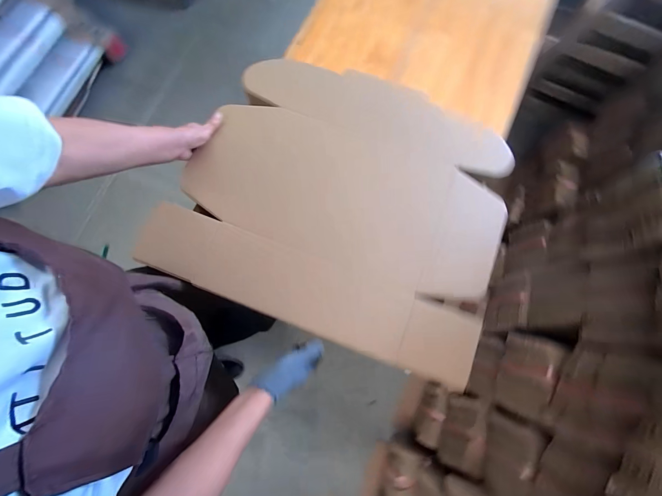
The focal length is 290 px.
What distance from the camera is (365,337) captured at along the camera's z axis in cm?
56.7

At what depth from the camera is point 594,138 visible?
106.1cm

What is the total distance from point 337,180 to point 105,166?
0.409 meters

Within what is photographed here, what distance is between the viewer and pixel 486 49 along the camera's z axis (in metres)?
0.789

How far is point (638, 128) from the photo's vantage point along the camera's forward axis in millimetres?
896

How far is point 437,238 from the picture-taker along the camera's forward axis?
1.962 feet

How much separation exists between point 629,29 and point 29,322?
1.572m

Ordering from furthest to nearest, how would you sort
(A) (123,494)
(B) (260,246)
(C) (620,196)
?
1. (C) (620,196)
2. (B) (260,246)
3. (A) (123,494)

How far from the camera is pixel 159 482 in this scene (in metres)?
0.360

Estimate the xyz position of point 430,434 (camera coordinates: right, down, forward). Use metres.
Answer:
(0.367, 0.689, 1.088)

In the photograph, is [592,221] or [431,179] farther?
[592,221]

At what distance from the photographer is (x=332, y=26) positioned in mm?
796

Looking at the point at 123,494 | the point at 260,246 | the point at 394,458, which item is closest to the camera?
the point at 123,494

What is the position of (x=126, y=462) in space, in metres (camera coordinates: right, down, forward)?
(-0.172, 0.180, 0.248)

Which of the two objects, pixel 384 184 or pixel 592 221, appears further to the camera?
pixel 592 221

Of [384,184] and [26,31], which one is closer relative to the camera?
[384,184]

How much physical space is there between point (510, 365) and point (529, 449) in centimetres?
21.6

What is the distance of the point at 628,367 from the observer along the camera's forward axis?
0.598 meters

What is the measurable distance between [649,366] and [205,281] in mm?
870

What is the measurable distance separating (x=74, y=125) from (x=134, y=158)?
8.2 centimetres

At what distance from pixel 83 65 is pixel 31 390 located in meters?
1.808

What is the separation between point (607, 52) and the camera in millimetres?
1028

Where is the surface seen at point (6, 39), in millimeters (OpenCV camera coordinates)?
(-1260, -810, 1146)
